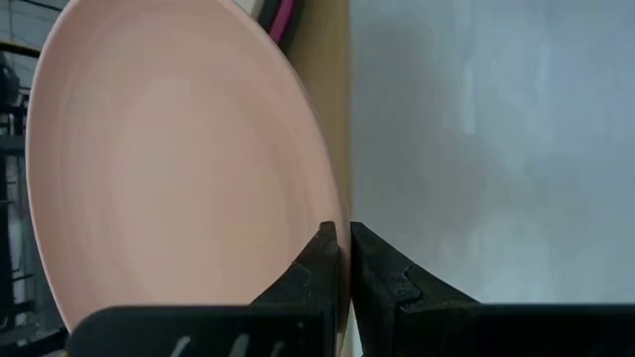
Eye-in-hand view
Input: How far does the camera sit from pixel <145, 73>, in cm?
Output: 14.9
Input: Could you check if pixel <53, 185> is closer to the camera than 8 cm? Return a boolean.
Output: False
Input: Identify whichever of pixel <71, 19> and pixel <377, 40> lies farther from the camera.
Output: pixel <377, 40>
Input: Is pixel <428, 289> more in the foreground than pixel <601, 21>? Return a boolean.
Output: True
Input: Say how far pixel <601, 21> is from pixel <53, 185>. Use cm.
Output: 40.4
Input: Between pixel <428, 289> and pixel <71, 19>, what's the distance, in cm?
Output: 18.2
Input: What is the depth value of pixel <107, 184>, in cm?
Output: 17.4
